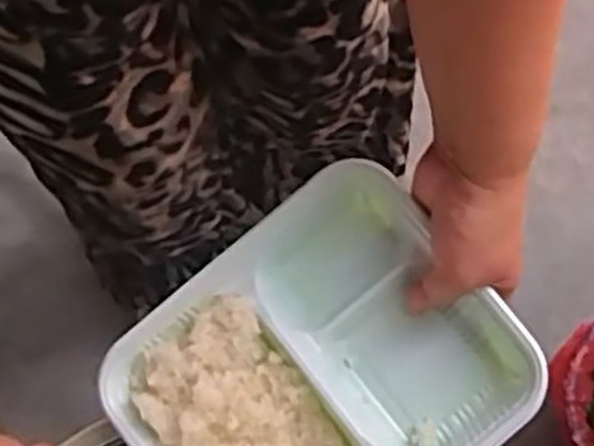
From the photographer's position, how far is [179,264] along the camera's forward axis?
1.101 m

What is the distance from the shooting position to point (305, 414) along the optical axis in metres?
0.515

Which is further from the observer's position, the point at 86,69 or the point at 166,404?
the point at 86,69

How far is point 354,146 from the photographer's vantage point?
103.8cm

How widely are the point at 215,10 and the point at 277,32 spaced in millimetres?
49

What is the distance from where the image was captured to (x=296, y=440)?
1.683ft

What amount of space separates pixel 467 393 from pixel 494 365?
23 millimetres

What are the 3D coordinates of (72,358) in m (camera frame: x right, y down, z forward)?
(-0.341, 0.209, 1.367)

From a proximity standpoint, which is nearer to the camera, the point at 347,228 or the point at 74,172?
the point at 347,228

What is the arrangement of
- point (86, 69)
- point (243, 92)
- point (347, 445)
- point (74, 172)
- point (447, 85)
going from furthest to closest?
1. point (243, 92)
2. point (74, 172)
3. point (86, 69)
4. point (347, 445)
5. point (447, 85)

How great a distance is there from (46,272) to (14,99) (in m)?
0.805

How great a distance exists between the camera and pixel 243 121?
947mm

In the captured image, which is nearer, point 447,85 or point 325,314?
point 447,85

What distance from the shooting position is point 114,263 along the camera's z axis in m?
1.109

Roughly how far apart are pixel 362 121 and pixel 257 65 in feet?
0.798

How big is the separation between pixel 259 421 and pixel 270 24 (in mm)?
303

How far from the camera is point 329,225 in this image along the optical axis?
1.767ft

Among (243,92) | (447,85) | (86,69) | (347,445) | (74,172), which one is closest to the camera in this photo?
(447,85)

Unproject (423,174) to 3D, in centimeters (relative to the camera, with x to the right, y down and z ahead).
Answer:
(7.2, -2.8, 49.1)

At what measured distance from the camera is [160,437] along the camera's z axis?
1.663 feet

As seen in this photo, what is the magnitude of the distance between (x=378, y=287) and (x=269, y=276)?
6.7 cm

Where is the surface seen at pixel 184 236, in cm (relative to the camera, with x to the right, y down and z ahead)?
(-12.2, 1.6, 96.8)

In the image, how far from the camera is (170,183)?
812mm
